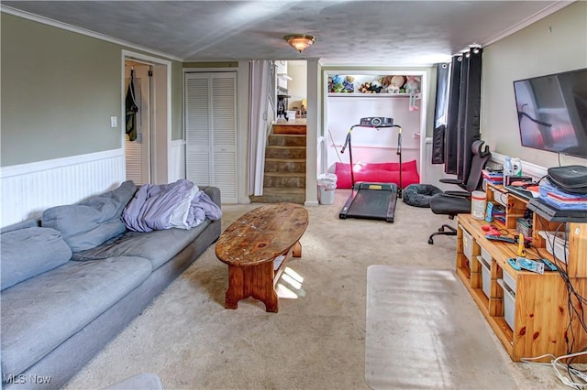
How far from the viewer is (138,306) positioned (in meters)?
2.82

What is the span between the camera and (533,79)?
3215 millimetres

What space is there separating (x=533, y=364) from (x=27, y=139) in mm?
3842

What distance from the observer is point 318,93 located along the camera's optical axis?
638 centimetres

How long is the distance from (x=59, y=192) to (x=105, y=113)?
3.50 feet

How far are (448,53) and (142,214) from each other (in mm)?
4251

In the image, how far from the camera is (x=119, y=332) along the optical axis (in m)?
2.62

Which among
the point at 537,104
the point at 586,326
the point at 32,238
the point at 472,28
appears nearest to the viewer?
the point at 586,326

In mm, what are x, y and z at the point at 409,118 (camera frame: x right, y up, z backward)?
(2289, 1511, -8633)

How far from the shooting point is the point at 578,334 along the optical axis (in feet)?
7.65

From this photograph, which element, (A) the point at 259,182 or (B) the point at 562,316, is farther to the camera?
(A) the point at 259,182

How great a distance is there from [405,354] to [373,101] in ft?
22.9

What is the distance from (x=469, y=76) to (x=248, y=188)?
3.34 metres

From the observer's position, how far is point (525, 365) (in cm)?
231

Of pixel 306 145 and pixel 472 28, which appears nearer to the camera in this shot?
pixel 472 28

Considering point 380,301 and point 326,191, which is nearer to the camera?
point 380,301

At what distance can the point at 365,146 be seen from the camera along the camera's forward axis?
8992 mm

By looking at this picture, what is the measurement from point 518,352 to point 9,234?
3063 mm

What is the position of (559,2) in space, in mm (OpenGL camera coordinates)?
(1887, 1372, -3109)

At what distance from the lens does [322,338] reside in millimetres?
2621

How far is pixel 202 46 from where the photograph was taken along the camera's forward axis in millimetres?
4984

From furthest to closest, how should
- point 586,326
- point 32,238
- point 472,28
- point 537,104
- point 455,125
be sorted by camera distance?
point 455,125 → point 472,28 → point 537,104 → point 32,238 → point 586,326

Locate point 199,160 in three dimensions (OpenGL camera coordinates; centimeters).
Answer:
(-142, 52, -661)
